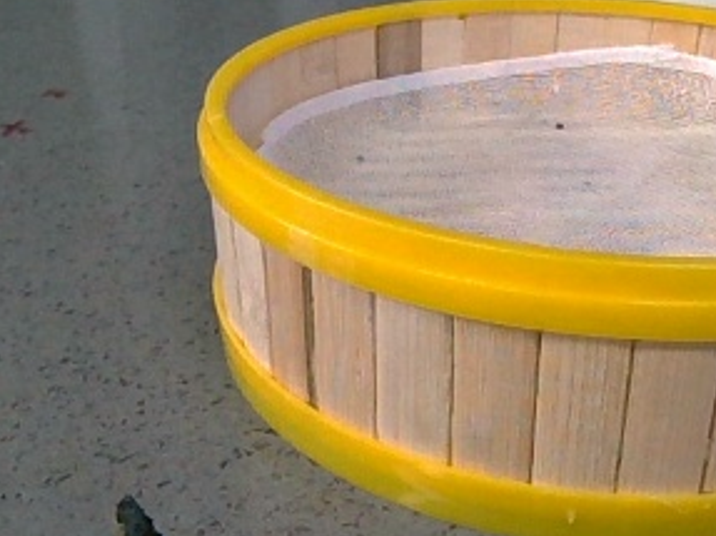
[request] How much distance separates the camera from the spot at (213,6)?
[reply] Roughly 66 cm.
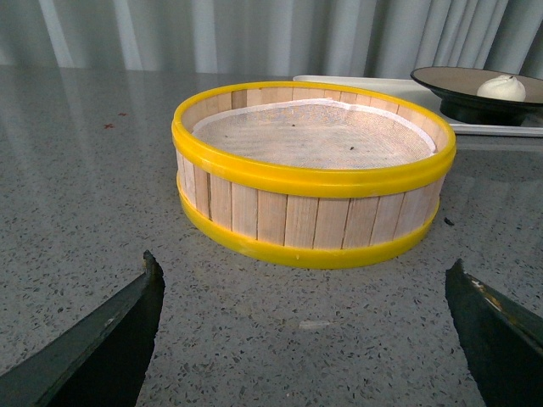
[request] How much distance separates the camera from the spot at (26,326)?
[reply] Roughly 17 cm.
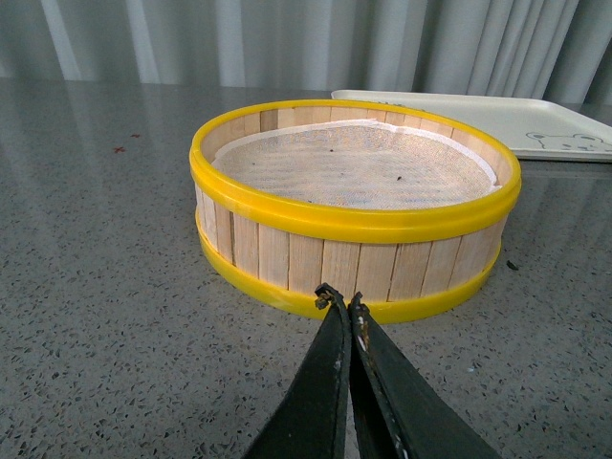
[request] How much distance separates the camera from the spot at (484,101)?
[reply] Roughly 67 cm.
